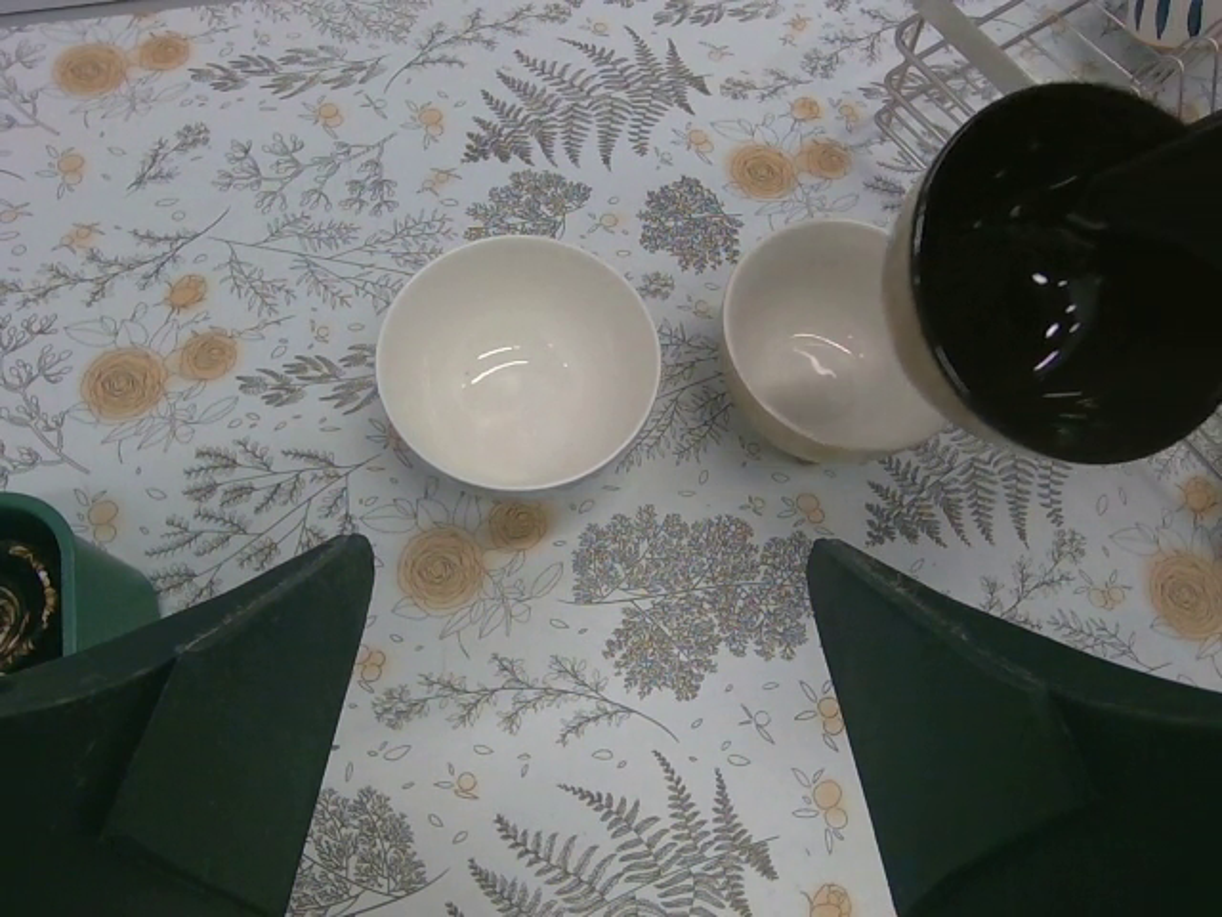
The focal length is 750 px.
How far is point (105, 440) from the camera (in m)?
0.35
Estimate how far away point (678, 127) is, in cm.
43.9
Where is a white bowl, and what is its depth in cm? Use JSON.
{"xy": [514, 363], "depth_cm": 35.9}
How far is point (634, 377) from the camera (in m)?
0.33
